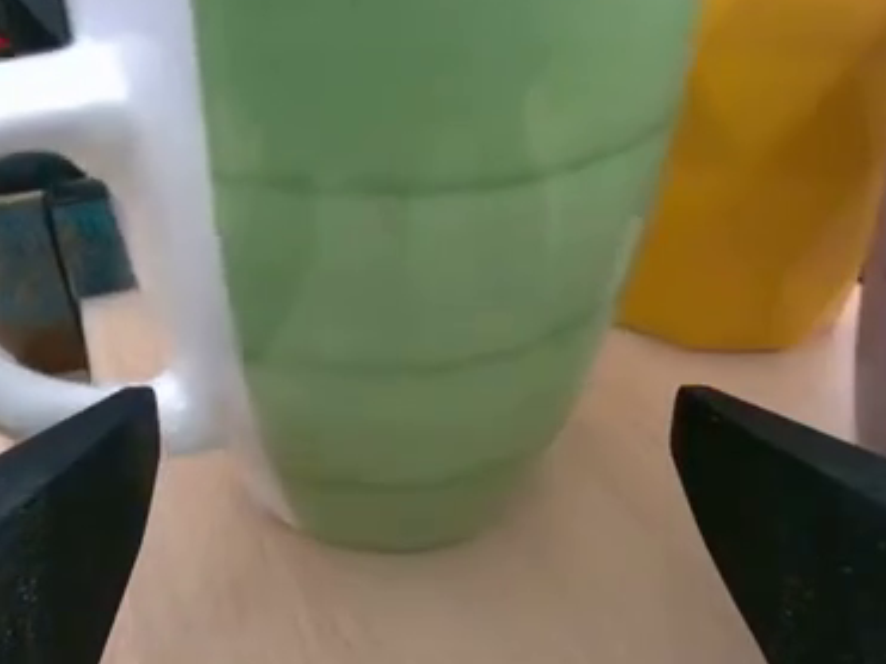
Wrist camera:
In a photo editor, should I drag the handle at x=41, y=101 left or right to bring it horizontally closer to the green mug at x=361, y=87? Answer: right
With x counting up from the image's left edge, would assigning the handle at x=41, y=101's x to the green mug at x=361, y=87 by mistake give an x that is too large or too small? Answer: too small
